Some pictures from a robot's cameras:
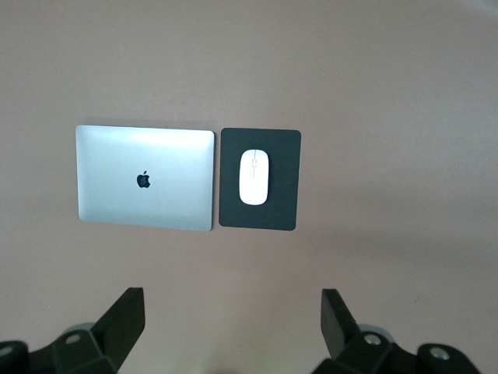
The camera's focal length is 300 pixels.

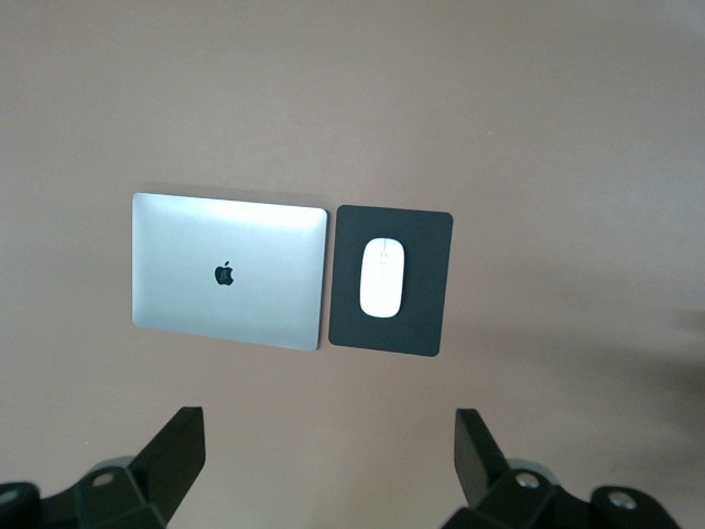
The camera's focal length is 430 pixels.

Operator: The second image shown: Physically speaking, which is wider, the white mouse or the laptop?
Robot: the laptop
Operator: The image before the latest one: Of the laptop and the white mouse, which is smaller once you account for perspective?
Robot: the white mouse
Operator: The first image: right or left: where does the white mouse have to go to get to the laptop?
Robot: left
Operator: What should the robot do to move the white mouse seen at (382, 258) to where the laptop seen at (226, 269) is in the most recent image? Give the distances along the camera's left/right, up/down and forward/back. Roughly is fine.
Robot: left: 232 millimetres, down: 16 millimetres and forward: 36 millimetres
